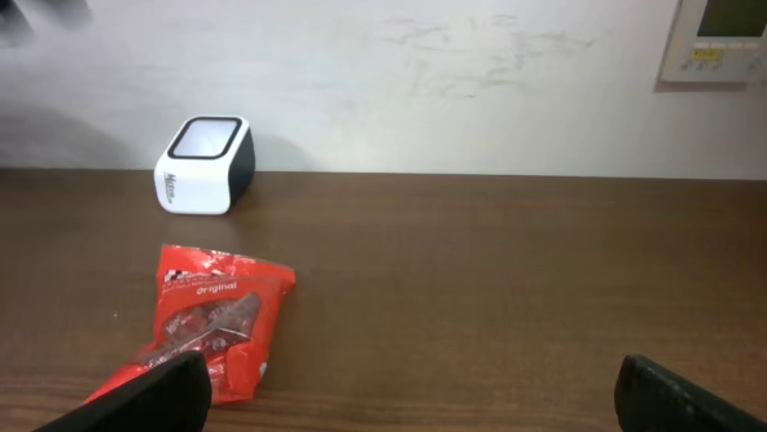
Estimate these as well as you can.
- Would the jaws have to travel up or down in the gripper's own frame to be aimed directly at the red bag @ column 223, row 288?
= down
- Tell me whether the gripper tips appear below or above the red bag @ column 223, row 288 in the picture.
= below
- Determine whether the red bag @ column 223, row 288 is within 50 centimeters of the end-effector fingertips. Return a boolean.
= true
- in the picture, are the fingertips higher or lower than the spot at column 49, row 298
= lower
